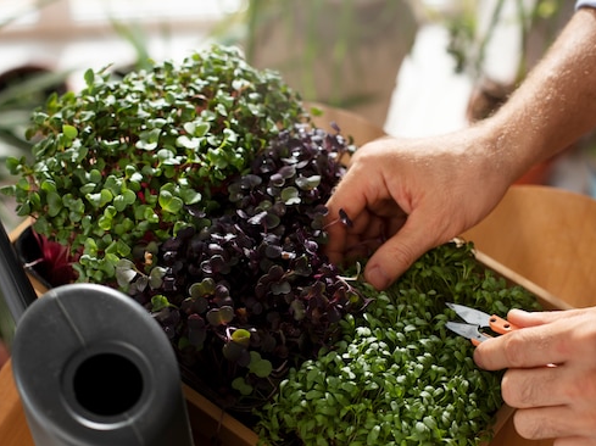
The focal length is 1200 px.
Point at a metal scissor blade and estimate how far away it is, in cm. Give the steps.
Location: (471, 315)
Opposite edges: (447, 305), (489, 323)
Apparent size = sqrt((489 - 447)^2 + (323 - 305)^2) = 46 px
Actual size: about 3.6 cm
Distance = focal length * actual size / apparent size = 1200 * 3.6 / 46 = 93.9 cm
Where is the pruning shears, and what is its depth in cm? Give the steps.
Location: (477, 324)
Opposite edges: (447, 322), (514, 329)
Apparent size = sqrt((514 - 447)^2 + (329 - 322)^2) = 67 px
Actual size: about 5.3 cm
Distance = focal length * actual size / apparent size = 1200 * 5.3 / 67 = 94.9 cm
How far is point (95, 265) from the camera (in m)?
0.94
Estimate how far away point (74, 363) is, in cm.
76.1
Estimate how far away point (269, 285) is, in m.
0.94
